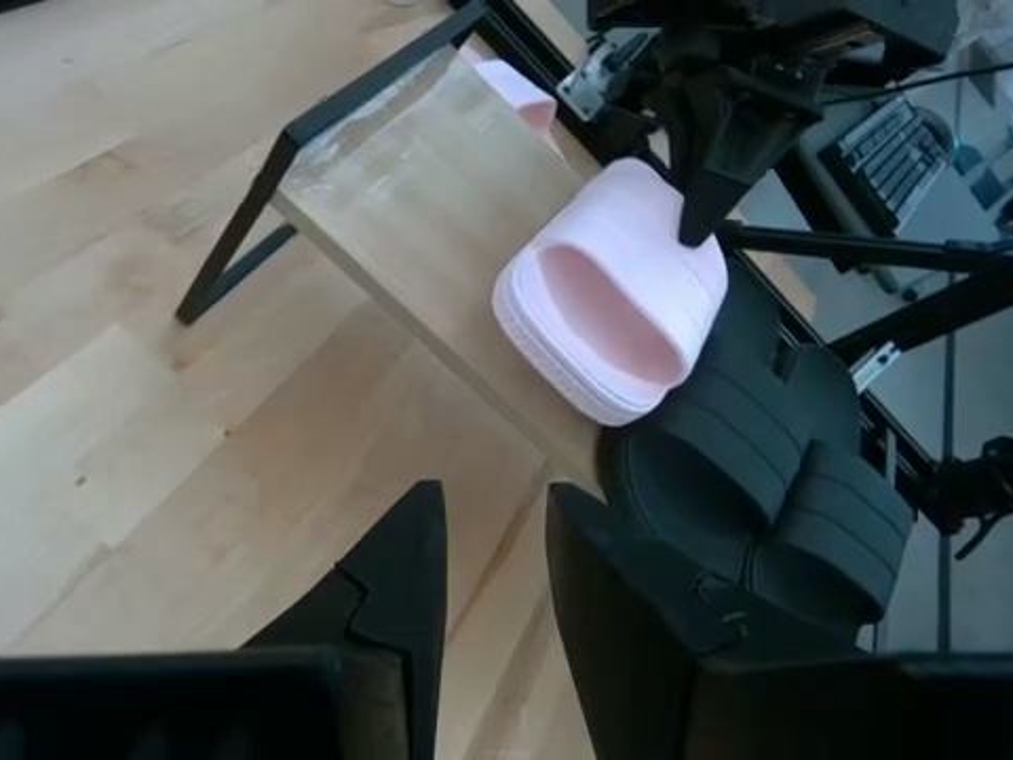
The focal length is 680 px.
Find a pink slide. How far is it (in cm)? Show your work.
Position in the image: (608, 294)
Opposite edges: (551, 224), (693, 366)
Size in pixels = sqrt((693 - 551)**2 + (366 - 224)**2) = 201 px
Physical size ~ 9.1 cm
Depth = focal length * physical size / size in pixels = 680 * 9.1 / 201 = 30.8 cm
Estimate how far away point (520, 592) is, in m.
0.483
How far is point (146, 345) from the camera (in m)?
0.411
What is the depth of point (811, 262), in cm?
94.2
